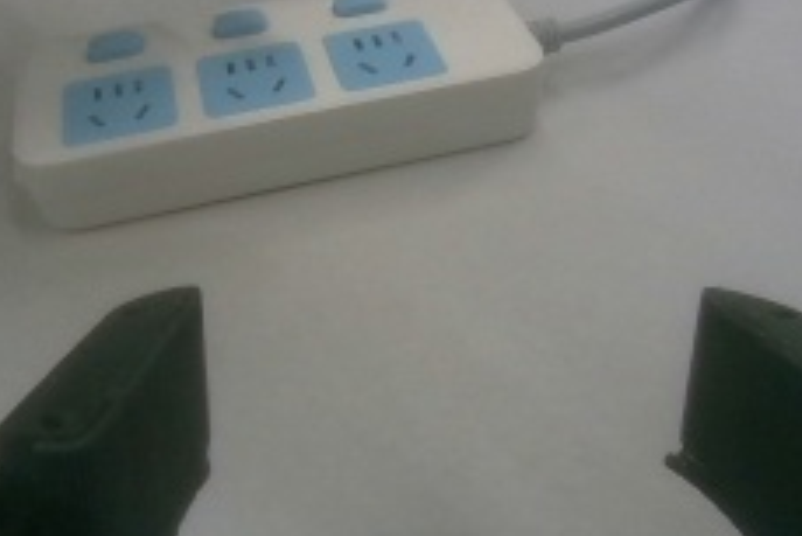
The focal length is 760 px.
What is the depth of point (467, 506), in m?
0.177
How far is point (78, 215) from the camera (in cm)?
23.1
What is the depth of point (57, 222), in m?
0.232
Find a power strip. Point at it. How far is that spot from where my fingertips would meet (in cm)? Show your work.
Where the fingertips would meet: pixel (440, 327), depth ≈ 11.2 cm
Power strip: pixel (288, 92), depth ≈ 23.1 cm
Ahead = object depth − fingertip depth = 23.1 − 11.2 = 11.9 cm
Right of the fingertips ≈ -3.7 cm
Down from the fingertips ≈ -6.4 cm
Distance = √(ahead² + right² + down²) = √(11.9² + (-3.7)² + (-6.4)²) = 14.0 cm
